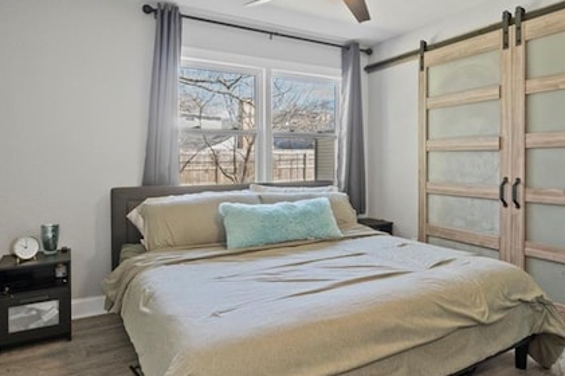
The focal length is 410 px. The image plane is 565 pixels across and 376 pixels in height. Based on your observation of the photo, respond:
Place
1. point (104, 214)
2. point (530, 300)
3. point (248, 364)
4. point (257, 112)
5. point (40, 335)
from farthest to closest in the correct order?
point (257, 112) → point (104, 214) → point (40, 335) → point (530, 300) → point (248, 364)

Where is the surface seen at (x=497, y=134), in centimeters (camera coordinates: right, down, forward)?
(188, -47, 345)

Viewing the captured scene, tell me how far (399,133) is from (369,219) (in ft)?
3.39

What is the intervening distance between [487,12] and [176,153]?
3.10m

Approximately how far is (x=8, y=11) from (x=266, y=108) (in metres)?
2.27

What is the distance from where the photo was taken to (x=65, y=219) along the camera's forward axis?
355 cm

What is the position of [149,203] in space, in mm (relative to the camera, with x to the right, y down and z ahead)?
(-1017, 114, 3306)

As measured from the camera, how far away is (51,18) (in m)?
3.44

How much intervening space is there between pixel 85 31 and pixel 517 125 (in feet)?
12.1

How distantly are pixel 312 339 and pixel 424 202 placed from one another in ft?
9.60

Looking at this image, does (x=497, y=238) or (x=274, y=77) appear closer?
(x=497, y=238)

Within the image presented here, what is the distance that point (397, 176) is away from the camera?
4601 millimetres

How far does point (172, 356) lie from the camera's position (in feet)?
5.23

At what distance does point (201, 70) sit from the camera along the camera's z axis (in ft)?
13.5

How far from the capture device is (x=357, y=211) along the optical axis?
4824 mm

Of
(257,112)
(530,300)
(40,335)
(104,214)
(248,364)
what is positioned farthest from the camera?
(257,112)

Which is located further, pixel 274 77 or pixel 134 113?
pixel 274 77

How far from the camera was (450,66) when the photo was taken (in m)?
3.88

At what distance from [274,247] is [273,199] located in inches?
26.6

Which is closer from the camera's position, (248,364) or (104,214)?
(248,364)

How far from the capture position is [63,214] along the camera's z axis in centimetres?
355

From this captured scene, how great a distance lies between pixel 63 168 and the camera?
11.6ft

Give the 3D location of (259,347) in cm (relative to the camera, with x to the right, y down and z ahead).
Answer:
(-8, 59, 158)
